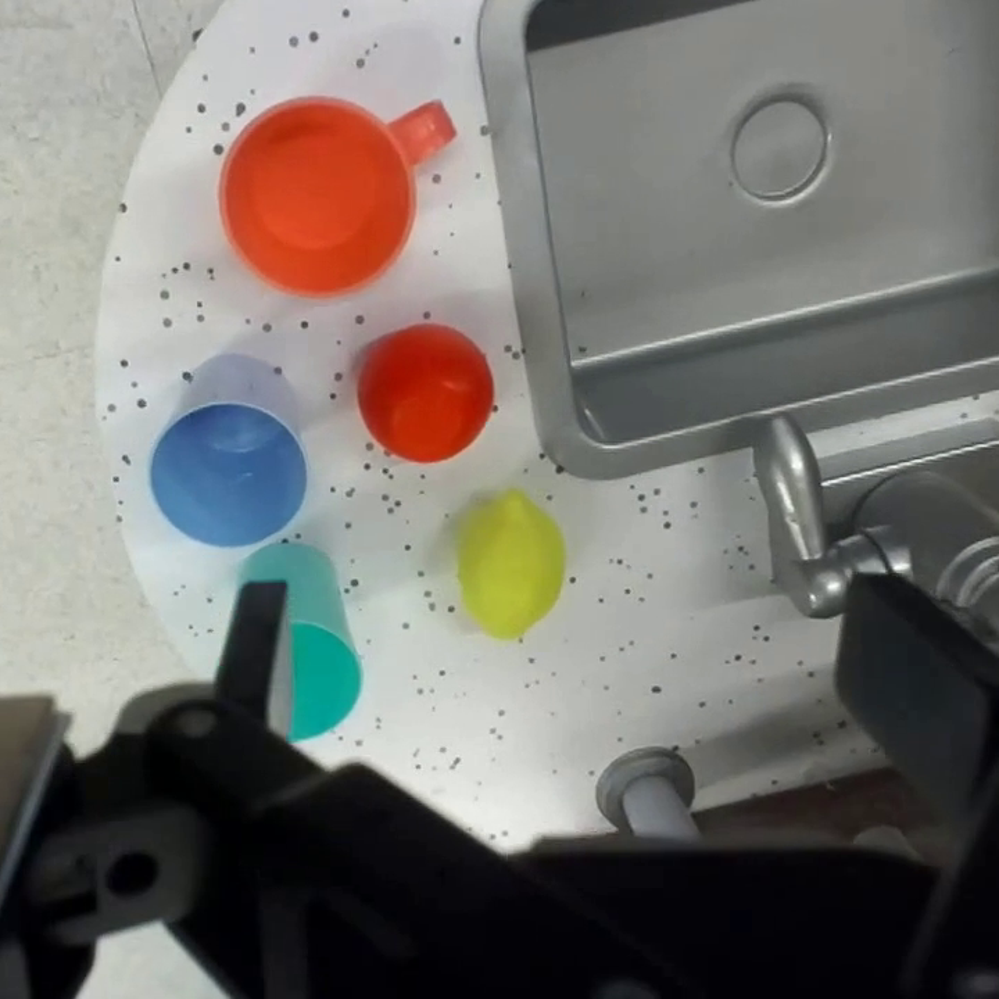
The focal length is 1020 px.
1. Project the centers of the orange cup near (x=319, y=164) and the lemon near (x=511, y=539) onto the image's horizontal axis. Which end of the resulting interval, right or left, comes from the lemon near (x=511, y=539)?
right
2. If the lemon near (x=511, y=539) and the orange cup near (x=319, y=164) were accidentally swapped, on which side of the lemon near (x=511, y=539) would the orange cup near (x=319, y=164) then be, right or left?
right
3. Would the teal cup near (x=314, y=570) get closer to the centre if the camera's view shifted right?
no
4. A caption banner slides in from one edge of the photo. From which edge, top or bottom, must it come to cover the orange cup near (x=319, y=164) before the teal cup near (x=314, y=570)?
top
